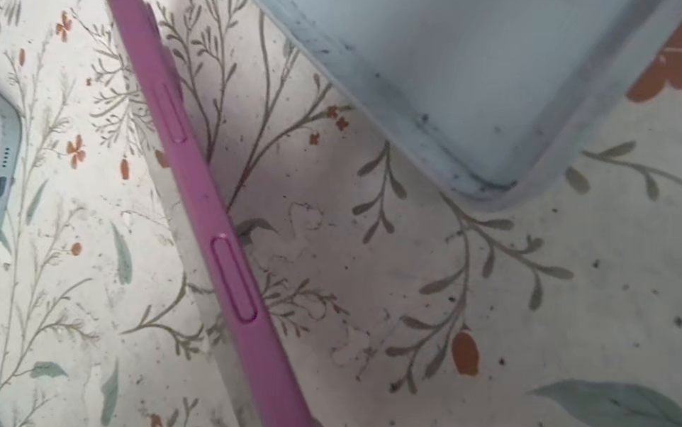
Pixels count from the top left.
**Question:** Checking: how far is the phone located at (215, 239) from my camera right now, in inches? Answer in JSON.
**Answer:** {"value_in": 3.7}

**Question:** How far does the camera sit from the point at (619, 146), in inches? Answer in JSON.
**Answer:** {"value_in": 4.4}

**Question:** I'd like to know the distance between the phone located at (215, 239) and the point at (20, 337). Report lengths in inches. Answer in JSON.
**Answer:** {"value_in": 8.4}

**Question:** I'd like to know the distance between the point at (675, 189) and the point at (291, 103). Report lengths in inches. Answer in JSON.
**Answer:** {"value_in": 4.0}

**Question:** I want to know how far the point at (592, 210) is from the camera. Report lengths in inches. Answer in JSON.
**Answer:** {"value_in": 4.5}

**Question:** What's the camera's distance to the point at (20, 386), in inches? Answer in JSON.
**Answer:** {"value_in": 9.5}

